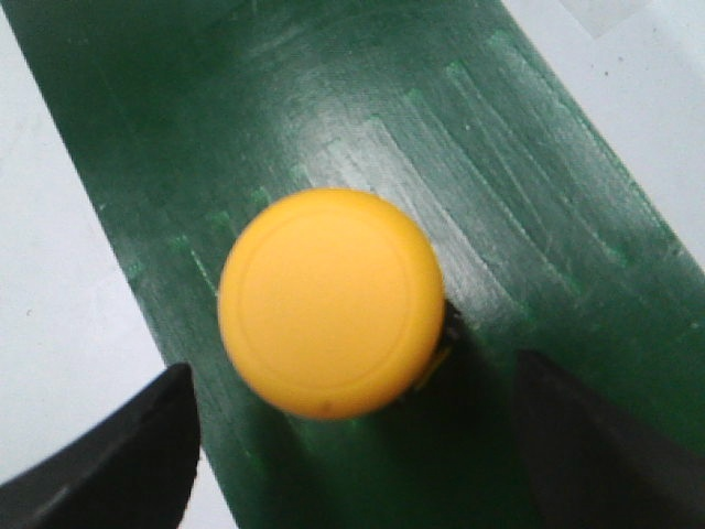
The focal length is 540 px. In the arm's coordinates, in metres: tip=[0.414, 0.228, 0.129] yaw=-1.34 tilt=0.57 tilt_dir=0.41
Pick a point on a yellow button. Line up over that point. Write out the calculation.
Yellow button: at (332, 294)
Where the gripper would land: (363, 401)
Gap right in the picture ≈ -0.002 m
Gap up in the picture ≈ 0.020 m
Picture right, in the arm's axes = (cos(yaw), sin(yaw)) = (cos(-1.34), sin(-1.34)) = (0.229, -0.973)
Picture up, in the arm's axes = (-sin(yaw), cos(yaw)) = (0.973, 0.229)
Move = gap right × picture right + gap up × picture up = -0.002 × (0.229, -0.973) + 0.020 × (0.973, 0.229) = (0.019, 0.007) m
Target = tip + move = (0.414, 0.228) + (0.019, 0.007) = (0.433, 0.235) m
Length of the move = √(0.019² + 0.007²) = 0.02025 m
Lined up before moving (within 0.02 m)? 0.02025 ≥ 0.02, so no
